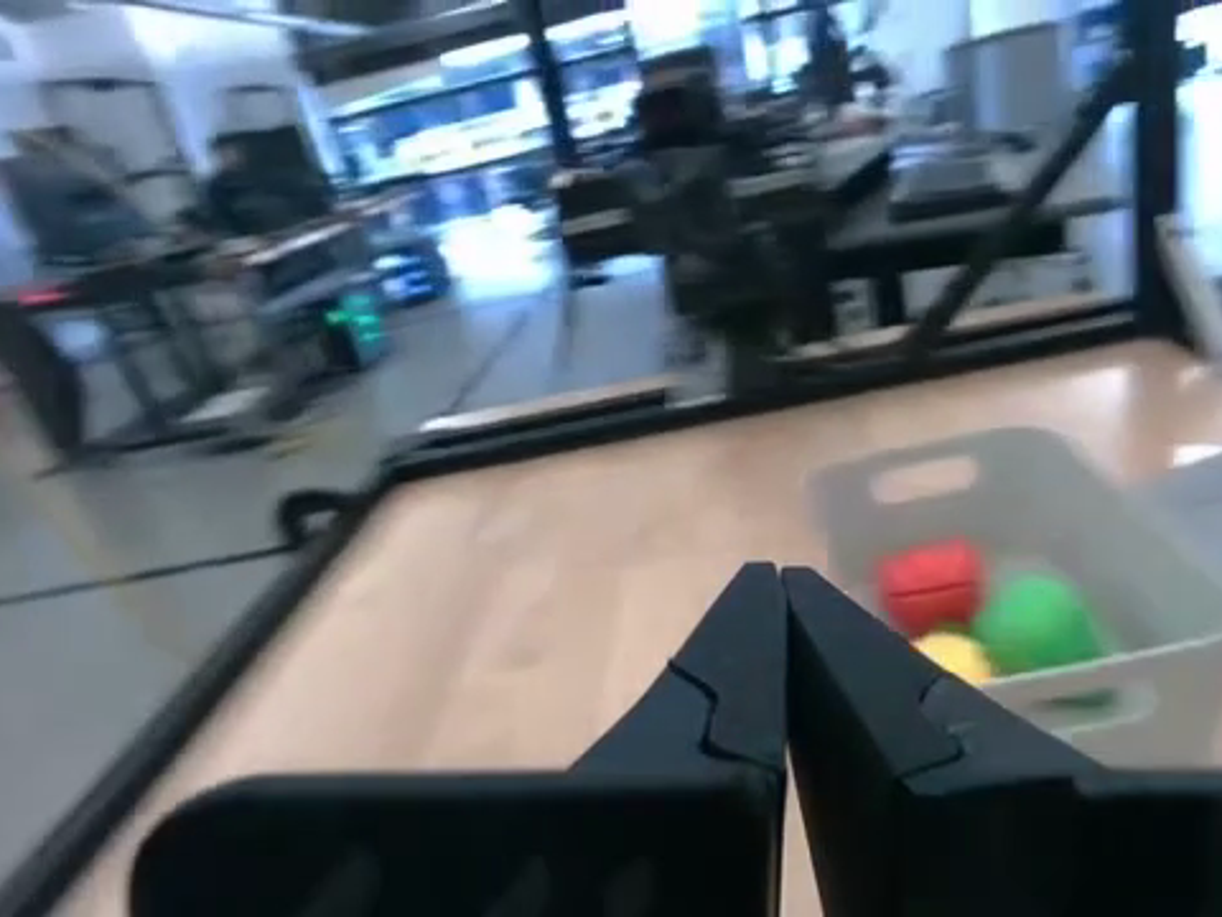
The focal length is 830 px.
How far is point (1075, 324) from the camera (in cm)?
74.4
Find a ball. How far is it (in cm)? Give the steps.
Pixel: (1037, 632)
Edges: (973, 633), (1089, 612)
Size in pixels = sqrt((1089 - 973)**2 + (633 - 612)**2) = 118 px
Real size ~ 4.9 cm
Depth = focal length * real size / size in pixels = 830 * 4.9 / 118 = 34.5 cm
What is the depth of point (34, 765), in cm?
193.2
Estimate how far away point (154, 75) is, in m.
3.86
